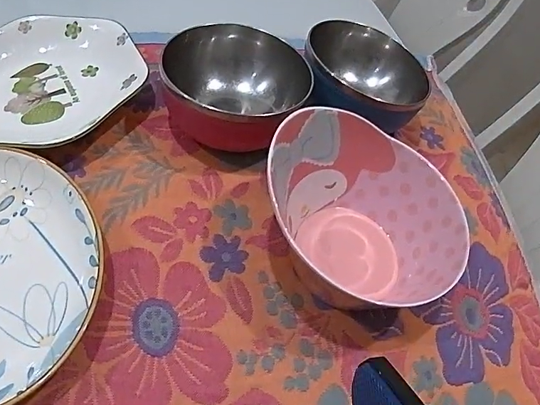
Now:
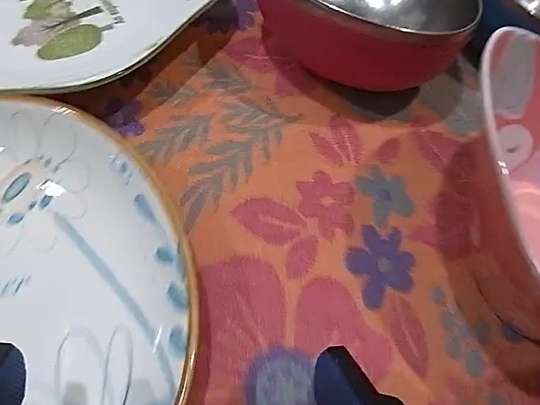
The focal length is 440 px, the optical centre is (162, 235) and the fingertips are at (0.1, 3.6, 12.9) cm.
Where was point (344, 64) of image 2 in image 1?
[212, 136]
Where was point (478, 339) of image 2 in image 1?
[292, 305]
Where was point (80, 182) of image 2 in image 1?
[45, 202]
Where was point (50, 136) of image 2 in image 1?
[28, 174]
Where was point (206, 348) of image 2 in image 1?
[109, 297]
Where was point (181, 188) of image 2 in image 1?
[102, 210]
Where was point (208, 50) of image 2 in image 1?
[131, 124]
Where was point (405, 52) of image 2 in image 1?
[251, 128]
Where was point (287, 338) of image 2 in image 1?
[158, 294]
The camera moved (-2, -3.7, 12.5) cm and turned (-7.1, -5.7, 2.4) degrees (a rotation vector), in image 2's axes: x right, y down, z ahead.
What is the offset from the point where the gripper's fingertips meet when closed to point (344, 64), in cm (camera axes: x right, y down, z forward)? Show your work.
Same point in image 1: (212, 136)
Lens distortion: too large to triangulate
Estimated depth ≈ 17.5 cm
Right of the camera ≈ 8.2 cm
Down from the camera ≈ -7.7 cm
Offset = (right, down, depth) − fingertips = (8.2, -7.7, 17.5) − (0.1, 3.6, 12.9) = (8.1, -11.3, 4.6) cm
Is that point where the fingertips would close? no
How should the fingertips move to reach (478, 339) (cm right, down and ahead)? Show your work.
Same point in image 1: (292, 305)
Lens distortion: too large to triangulate
Estimated depth ≈ 14.8 cm
Right of the camera ≈ 13.5 cm
Down from the camera ≈ 4.4 cm
Offset = (right, down, depth) − fingertips = (13.5, 4.4, 14.8) − (0.1, 3.6, 12.9) = (13.4, 0.8, 1.9) cm
Is that point where the fingertips would close? no
